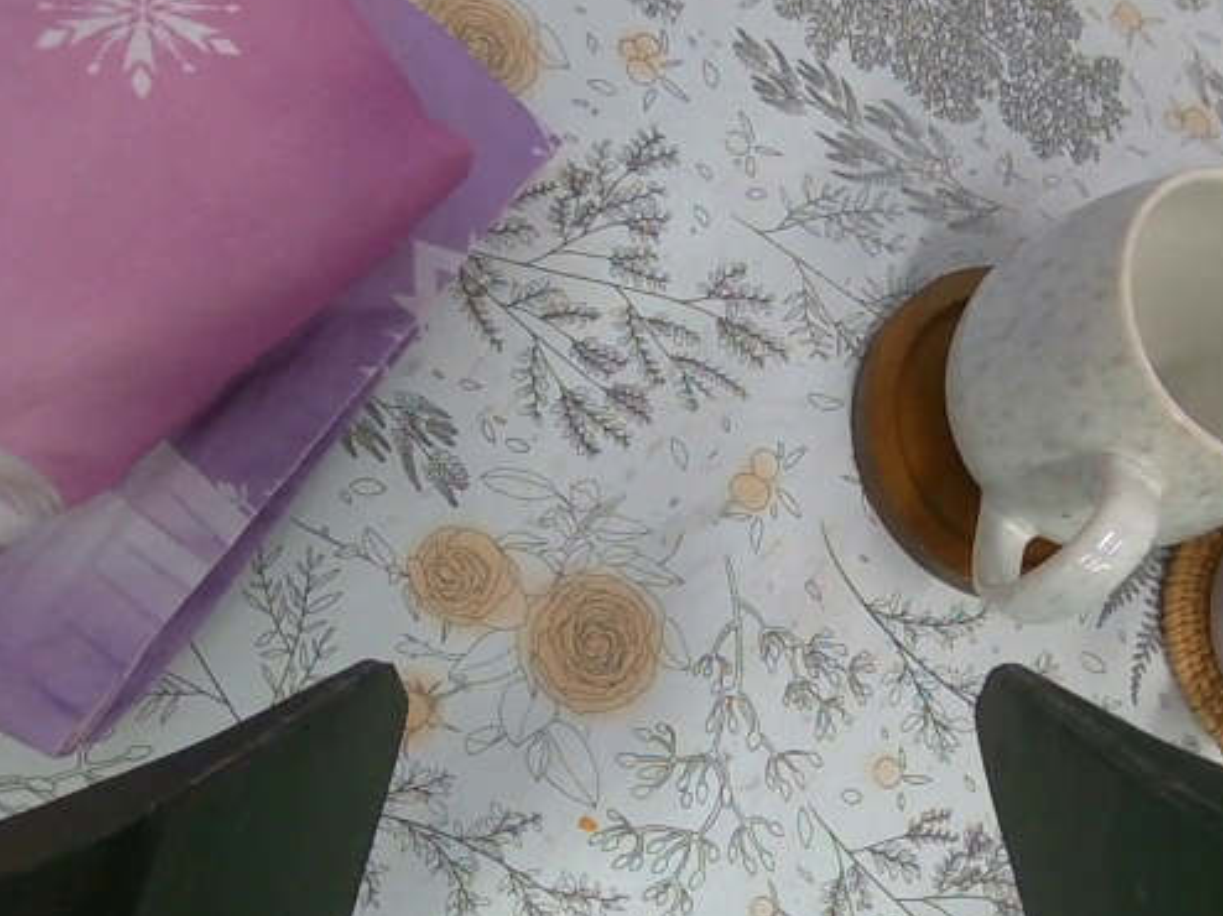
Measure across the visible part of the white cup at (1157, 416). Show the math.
Actual span ≈ 8.7 cm
Opposite edges: (1048, 230), (1221, 524)
Apparent span = √((1221 − 1048)² + (524 − 230)²) = 341 px
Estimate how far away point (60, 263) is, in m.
0.205
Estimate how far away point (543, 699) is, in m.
0.262
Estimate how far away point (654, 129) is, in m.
0.295
